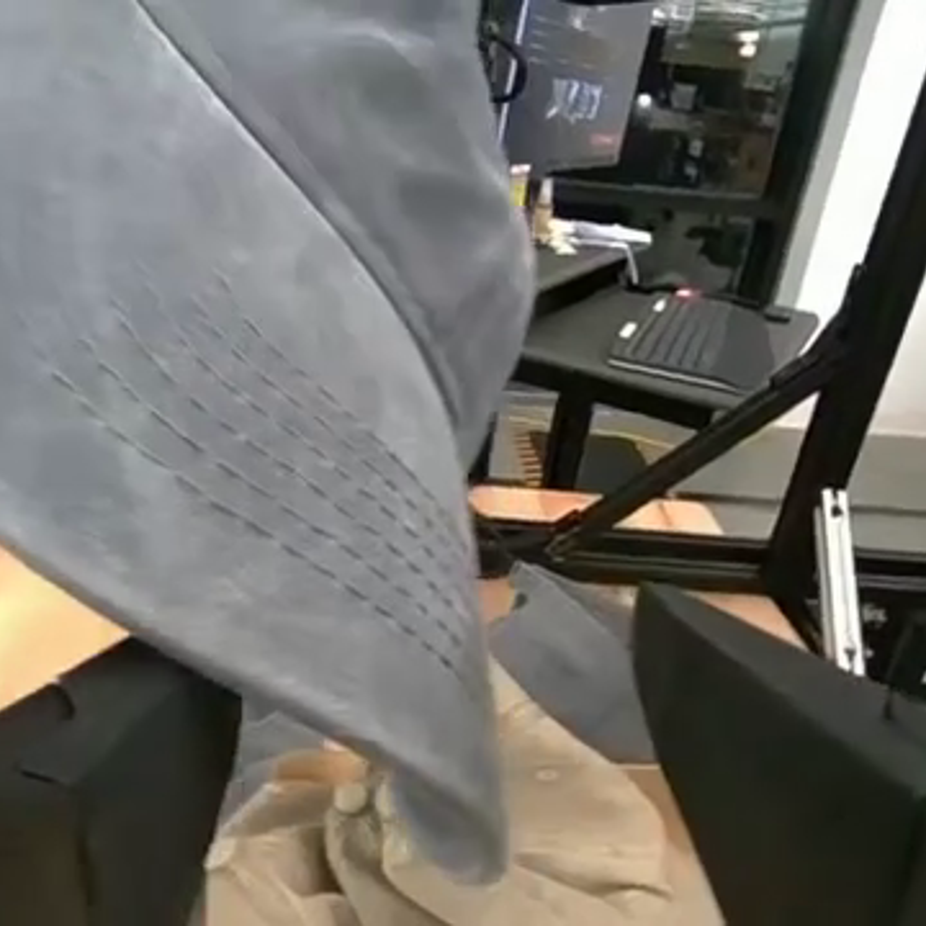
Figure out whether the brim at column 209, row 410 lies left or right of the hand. Left
